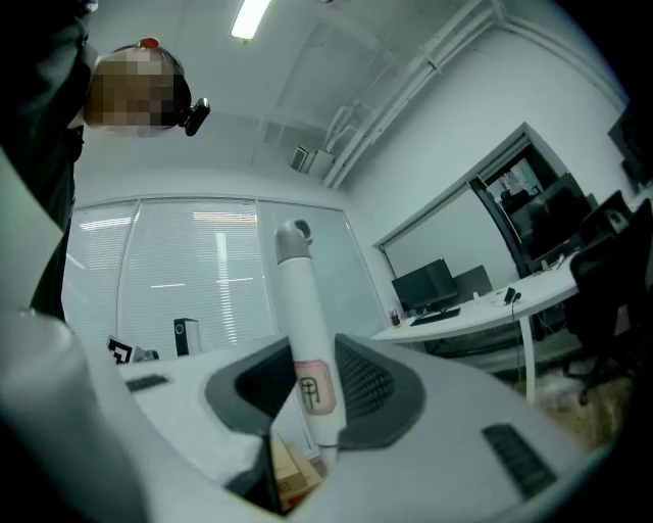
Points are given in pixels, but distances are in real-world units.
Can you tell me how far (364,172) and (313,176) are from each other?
2.441 feet

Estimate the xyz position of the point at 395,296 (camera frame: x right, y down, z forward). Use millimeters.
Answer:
(924, 441, 1774)

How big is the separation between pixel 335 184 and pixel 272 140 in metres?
1.28

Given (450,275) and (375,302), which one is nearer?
(450,275)

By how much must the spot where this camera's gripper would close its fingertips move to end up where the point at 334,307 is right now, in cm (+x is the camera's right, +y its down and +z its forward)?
(12.9, 37.3, 125.6)

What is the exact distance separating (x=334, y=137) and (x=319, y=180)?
63.9 cm

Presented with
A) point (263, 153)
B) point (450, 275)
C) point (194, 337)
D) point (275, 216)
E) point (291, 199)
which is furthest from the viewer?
point (263, 153)

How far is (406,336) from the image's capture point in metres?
1.02

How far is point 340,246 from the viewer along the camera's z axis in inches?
68.68

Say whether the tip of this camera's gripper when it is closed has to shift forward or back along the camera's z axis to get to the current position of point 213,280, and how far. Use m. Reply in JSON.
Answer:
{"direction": "forward", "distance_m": 0.878}

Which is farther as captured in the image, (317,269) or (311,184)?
(311,184)

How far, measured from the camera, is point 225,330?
89.0 centimetres

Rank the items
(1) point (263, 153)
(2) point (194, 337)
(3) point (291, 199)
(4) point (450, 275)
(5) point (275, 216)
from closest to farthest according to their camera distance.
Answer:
(2) point (194, 337) < (4) point (450, 275) < (5) point (275, 216) < (3) point (291, 199) < (1) point (263, 153)

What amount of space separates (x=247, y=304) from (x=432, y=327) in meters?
1.36

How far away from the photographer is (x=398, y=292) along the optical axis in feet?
5.06

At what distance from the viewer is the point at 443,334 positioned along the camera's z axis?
787 mm

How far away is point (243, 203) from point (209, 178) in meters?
0.51

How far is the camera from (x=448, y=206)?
1.26m

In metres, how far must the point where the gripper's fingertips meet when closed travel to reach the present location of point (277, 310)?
1.11

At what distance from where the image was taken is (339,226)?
1.89m

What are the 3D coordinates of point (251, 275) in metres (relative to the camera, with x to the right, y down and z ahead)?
(-0.539, 0.110, 1.140)

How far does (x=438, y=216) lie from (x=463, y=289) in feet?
2.60

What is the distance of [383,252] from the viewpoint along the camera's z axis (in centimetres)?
203.7

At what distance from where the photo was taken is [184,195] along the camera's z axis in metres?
1.08

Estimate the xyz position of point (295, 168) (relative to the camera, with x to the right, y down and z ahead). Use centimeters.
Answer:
(-35.8, -131.8, 197.7)

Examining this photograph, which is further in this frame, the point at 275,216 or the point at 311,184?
the point at 311,184

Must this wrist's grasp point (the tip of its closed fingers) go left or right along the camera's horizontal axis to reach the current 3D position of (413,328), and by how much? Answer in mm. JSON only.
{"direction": "right", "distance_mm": 774}
